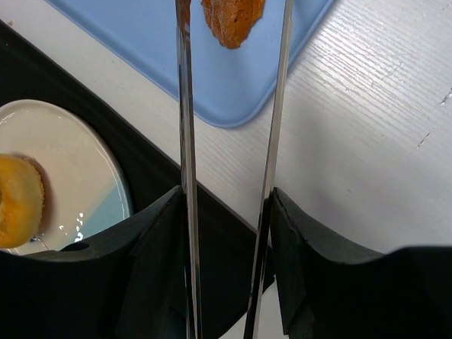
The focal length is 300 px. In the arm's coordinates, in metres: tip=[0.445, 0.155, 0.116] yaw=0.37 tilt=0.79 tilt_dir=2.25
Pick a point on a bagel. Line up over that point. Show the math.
Bagel: at (19, 182)
Going straight down, the gripper lands at: (267, 164)
Error right in the image ≈ -0.221 m
Error up in the image ≈ -0.024 m
Image right, in the arm's axes = (cos(yaw), sin(yaw)) = (cos(0.37), sin(0.37)) = (0.932, 0.362)
Image up, in the arm's axes = (-sin(yaw), cos(yaw)) = (-0.362, 0.932)
Move = error right × image right + error up × image up = -0.221 × (0.932, 0.362) + (-0.024) × (-0.362, 0.932) = (-0.197, -0.102) m
Goal = tip + move = (0.445, 0.155) + (-0.197, -0.102) = (0.248, 0.053) m
Distance to move = √((-0.197)² + (-0.102)²) = 0.222 m
Lined up already (within 0.02 m)? 0.222 ≥ 0.02, so no
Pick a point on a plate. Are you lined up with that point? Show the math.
Plate: at (86, 197)
Going straight down, the gripper lands at: (267, 164)
Error right in the image ≈ -0.175 m
Error up in the image ≈ -0.041 m
Image right, in the arm's axes = (cos(yaw), sin(yaw)) = (cos(0.37), sin(0.37)) = (0.932, 0.362)
Image up, in the arm's axes = (-sin(yaw), cos(yaw)) = (-0.362, 0.932)
Move = error right × image right + error up × image up = -0.175 × (0.932, 0.362) + (-0.041) × (-0.362, 0.932) = (-0.148, -0.102) m
Goal = tip + move = (0.445, 0.155) + (-0.148, -0.102) = (0.297, 0.053) m
Distance to move = √((-0.148)² + (-0.102)²) = 0.180 m
Lined up (within 0.02 m)? 0.180 ≥ 0.02, so no
